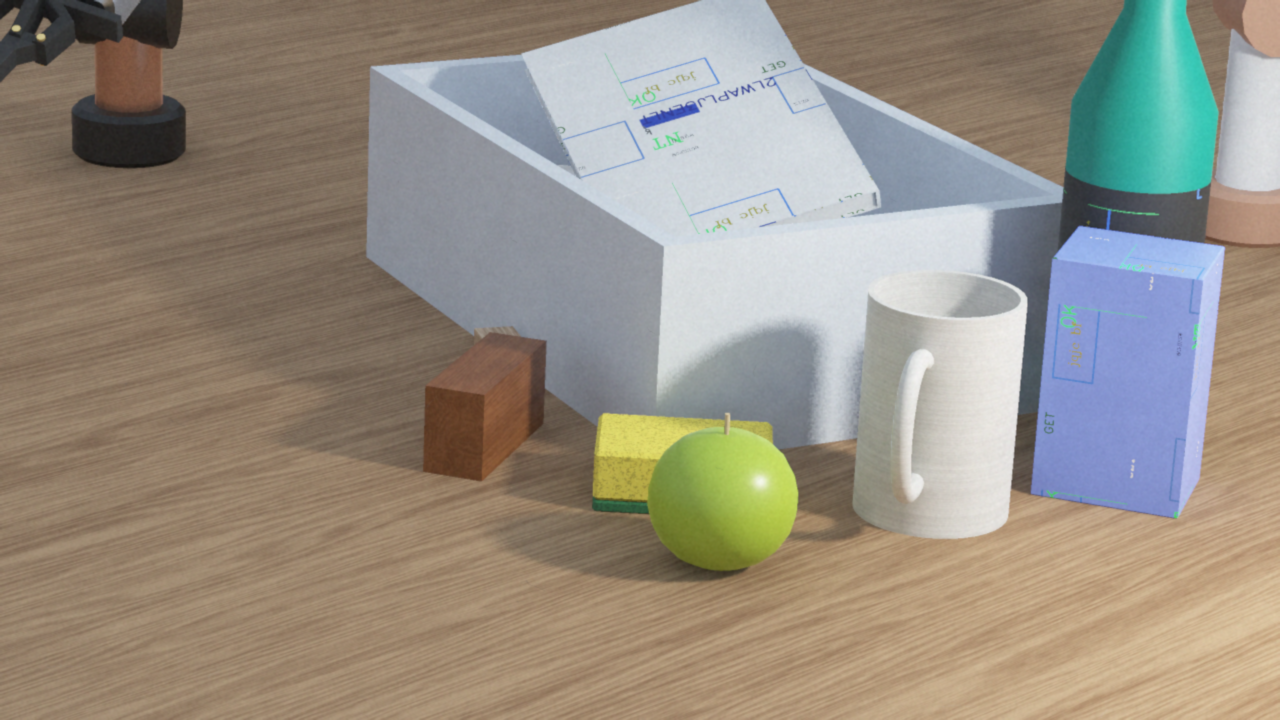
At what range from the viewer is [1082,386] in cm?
166.3

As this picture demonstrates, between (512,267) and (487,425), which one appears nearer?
(487,425)

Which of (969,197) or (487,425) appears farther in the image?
(969,197)

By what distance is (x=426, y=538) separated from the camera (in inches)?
62.92

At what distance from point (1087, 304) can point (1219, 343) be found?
1.019 ft

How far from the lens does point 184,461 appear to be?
1.680 meters

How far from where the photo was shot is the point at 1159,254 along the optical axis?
5.448 feet

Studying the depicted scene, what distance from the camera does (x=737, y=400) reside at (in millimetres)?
1714

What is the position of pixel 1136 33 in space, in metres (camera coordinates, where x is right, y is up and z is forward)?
(0.254, 0.167, 1.681)

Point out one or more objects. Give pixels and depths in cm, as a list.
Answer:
- block [484,406]: 165.9 cm
- mug [938,403]: 160.5 cm

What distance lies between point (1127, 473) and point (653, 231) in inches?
10.67

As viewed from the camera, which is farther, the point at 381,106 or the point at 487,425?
the point at 381,106

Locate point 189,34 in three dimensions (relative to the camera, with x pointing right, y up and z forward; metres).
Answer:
(-0.346, 0.250, 2.527)

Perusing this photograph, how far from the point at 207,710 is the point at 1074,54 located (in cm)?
136.2

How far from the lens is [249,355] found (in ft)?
6.028

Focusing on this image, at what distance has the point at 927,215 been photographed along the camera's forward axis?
1.736m

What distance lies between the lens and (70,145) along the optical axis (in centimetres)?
222.1

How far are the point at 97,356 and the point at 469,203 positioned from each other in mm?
227
